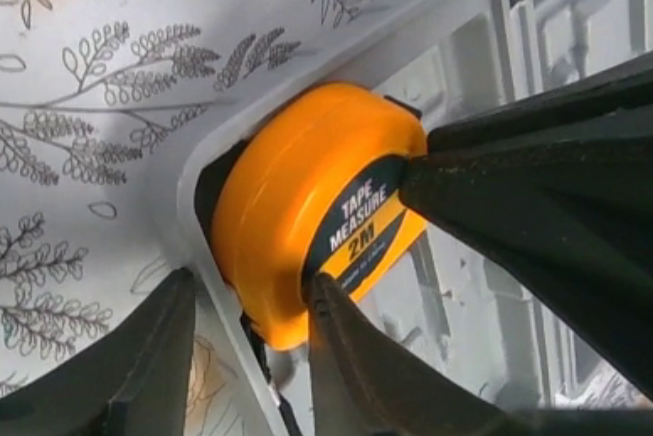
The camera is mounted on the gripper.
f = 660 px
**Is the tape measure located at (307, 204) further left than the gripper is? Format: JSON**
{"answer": false}

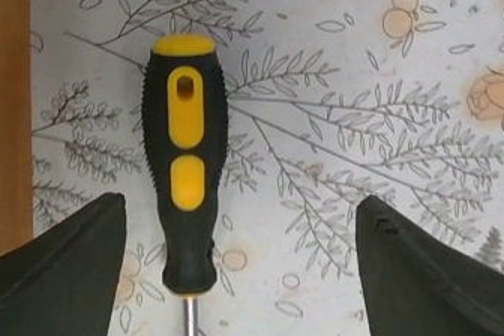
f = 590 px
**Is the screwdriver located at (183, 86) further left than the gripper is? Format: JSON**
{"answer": true}

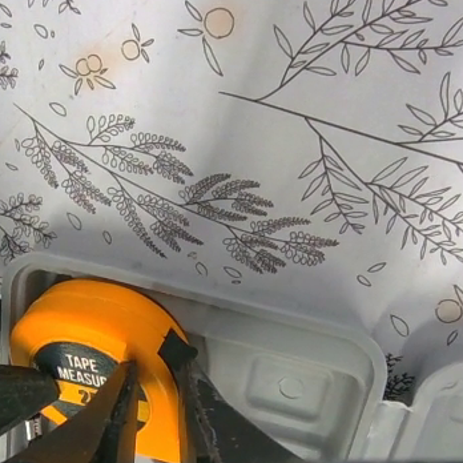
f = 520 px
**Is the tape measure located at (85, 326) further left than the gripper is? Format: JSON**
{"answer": true}

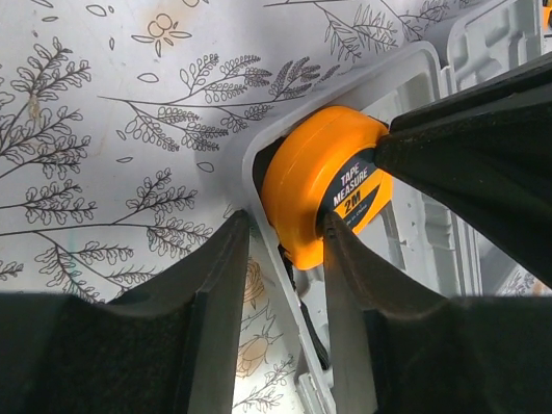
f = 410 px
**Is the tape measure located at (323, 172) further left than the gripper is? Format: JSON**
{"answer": false}

